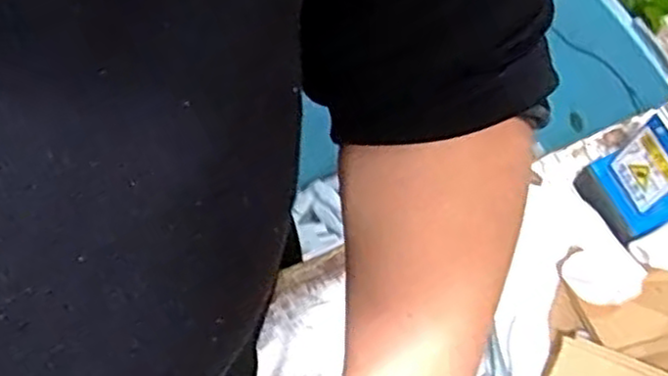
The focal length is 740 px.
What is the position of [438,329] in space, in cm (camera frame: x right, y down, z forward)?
(4.4, 5.9, 30.5)

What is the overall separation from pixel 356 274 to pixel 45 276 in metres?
0.200

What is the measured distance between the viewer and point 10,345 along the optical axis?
144 mm

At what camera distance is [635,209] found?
0.508 metres

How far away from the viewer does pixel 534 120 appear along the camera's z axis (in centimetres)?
30.5

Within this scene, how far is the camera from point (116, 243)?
14.9 centimetres

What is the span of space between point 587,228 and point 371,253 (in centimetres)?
27.2

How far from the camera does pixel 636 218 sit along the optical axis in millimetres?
507

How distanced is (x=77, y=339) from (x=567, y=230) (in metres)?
0.451

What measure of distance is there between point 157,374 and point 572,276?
39.4 centimetres

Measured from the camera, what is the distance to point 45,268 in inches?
5.63

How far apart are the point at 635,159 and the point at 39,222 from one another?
0.432 metres

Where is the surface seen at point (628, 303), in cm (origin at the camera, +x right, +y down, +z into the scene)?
(19.8, 7.8, 49.3)

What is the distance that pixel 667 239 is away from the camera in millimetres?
498

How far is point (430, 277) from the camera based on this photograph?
298mm

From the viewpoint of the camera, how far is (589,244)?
52.5 cm

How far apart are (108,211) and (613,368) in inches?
15.23

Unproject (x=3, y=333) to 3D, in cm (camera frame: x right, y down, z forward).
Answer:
(-6.4, 2.8, 14.3)
